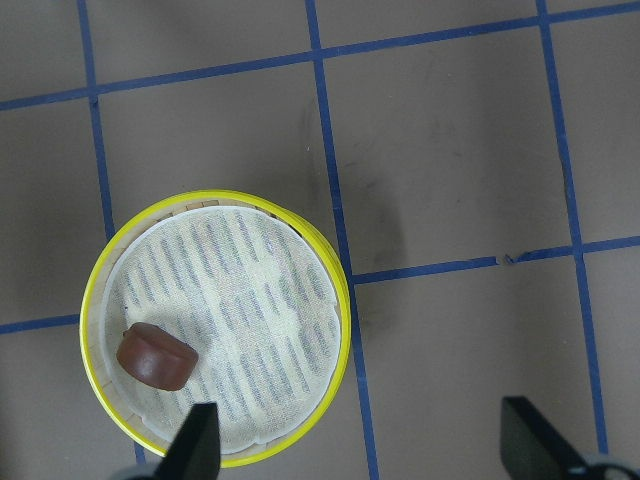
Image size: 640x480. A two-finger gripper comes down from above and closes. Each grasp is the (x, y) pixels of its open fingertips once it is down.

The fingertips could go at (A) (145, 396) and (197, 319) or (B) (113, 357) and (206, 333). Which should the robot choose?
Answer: A

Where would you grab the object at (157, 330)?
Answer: [[141, 385], [186, 322]]

